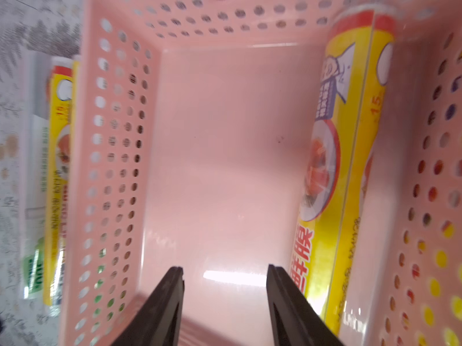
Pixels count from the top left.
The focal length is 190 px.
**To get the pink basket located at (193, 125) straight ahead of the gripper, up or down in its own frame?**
up

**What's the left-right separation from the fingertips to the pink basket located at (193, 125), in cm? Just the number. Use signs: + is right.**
-3.5

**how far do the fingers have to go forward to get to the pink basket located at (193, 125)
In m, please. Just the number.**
0.152

